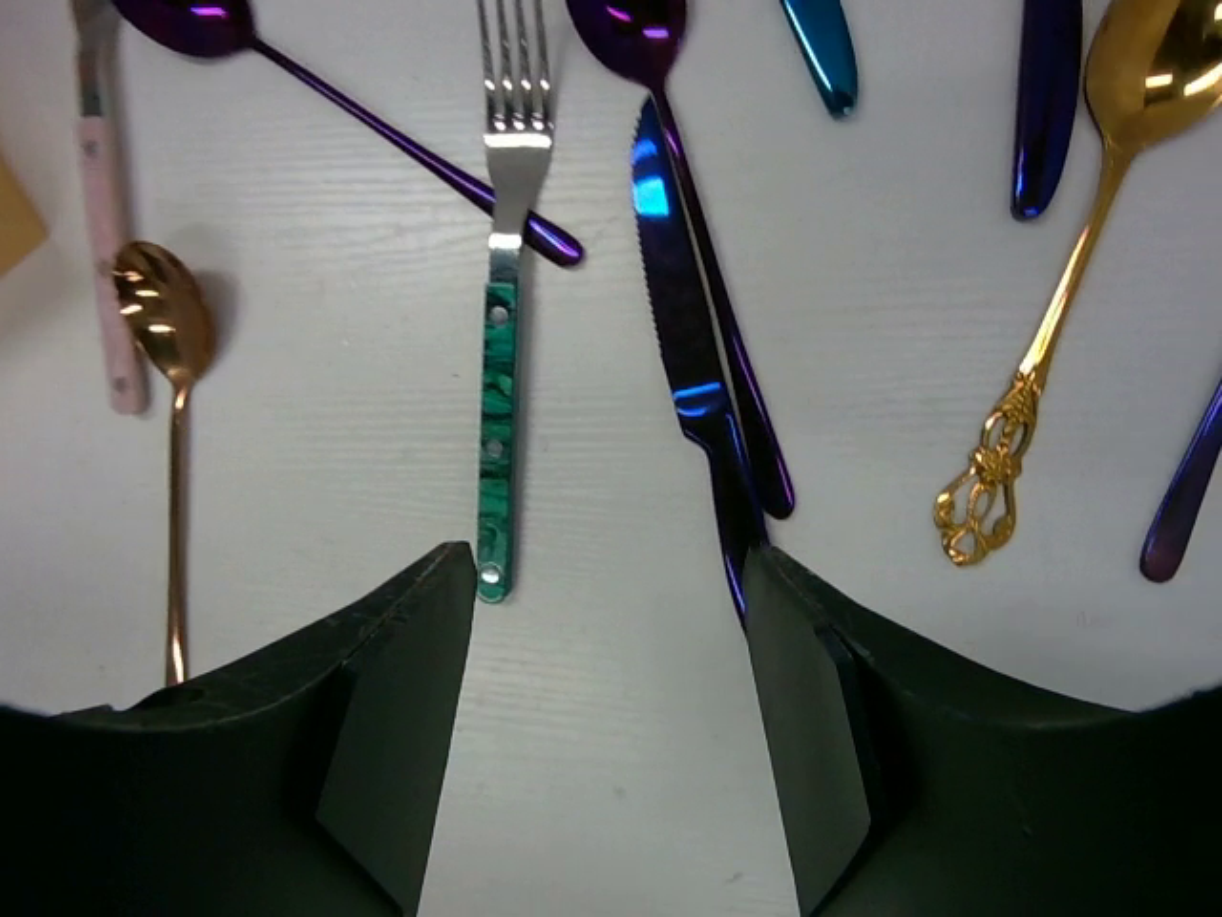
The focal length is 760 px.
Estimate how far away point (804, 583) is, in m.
0.117
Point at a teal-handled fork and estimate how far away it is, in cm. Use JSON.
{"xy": [520, 128], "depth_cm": 26.3}
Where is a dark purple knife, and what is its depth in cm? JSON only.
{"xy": [1051, 58], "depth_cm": 22.8}
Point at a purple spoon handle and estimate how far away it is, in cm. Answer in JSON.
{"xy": [548, 239], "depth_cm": 26.3}
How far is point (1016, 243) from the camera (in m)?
0.238
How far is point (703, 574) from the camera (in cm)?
26.5
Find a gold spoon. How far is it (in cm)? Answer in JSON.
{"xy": [1156, 52], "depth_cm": 21.0}
